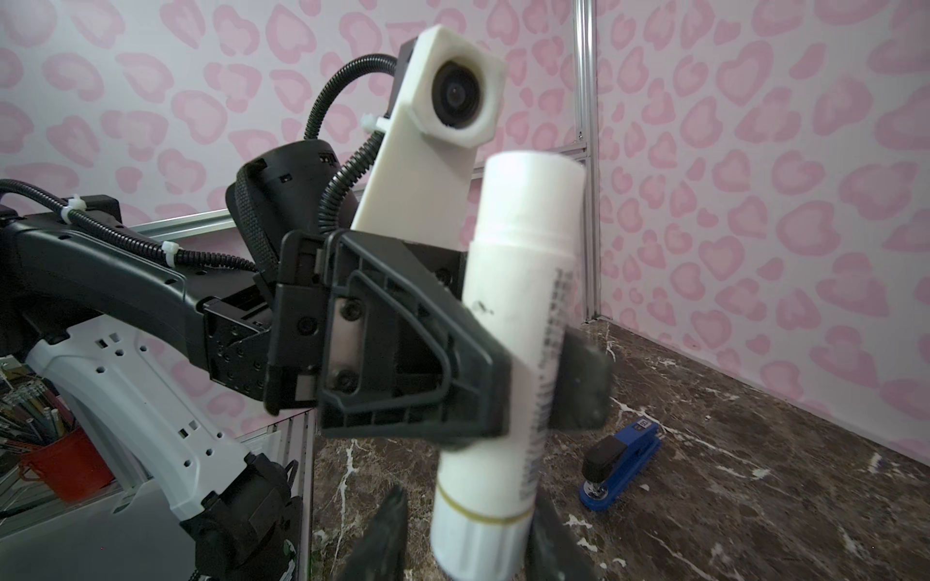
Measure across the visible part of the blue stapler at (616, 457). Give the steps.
Actual size: about 15.0 cm
Edge pixels: (580, 500), (650, 419)
Size in pixels = sqrt((650 - 580)^2 + (500 - 419)^2) = 107 px
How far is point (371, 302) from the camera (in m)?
0.11
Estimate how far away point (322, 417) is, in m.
0.11
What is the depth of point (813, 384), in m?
0.49
